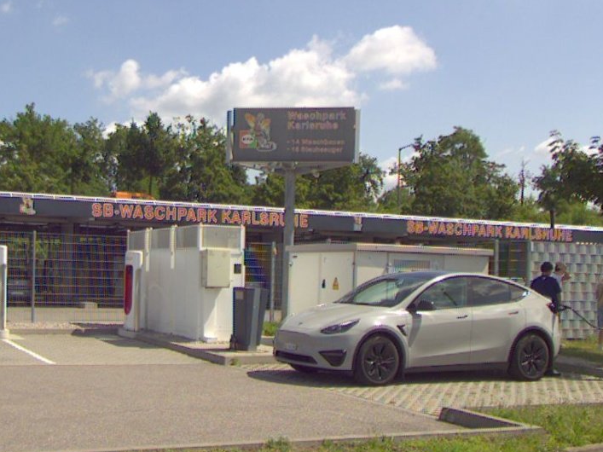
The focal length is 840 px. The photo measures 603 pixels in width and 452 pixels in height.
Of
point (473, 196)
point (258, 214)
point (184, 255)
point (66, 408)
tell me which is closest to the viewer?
point (66, 408)

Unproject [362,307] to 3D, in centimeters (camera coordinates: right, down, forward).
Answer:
(82, 113, 1243)

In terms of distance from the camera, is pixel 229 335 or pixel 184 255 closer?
pixel 229 335

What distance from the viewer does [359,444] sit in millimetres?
7245

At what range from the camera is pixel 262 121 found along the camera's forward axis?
20.1 m

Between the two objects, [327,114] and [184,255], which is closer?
[184,255]

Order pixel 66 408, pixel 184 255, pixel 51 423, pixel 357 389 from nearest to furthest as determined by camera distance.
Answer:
pixel 51 423
pixel 66 408
pixel 357 389
pixel 184 255

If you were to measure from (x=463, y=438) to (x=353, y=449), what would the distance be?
1308mm

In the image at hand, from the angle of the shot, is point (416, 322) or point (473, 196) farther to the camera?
point (473, 196)

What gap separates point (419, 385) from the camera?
11710 millimetres

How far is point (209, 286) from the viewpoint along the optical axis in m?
16.9

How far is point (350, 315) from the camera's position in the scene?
12.2m

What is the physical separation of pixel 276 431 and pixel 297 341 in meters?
5.24

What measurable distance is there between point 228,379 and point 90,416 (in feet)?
11.2

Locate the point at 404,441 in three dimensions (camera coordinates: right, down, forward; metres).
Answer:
(0.87, 1.81, 7.63)

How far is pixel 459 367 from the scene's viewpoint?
1418 cm

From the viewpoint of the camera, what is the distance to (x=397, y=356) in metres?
12.5

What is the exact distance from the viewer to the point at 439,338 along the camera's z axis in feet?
42.8

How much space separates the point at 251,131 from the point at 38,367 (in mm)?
9706

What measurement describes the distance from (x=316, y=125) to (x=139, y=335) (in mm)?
6529

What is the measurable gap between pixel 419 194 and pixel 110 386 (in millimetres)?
63130

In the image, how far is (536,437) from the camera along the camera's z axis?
27.2ft

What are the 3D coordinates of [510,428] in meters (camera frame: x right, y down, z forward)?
(1.91, 1.85, 8.44)
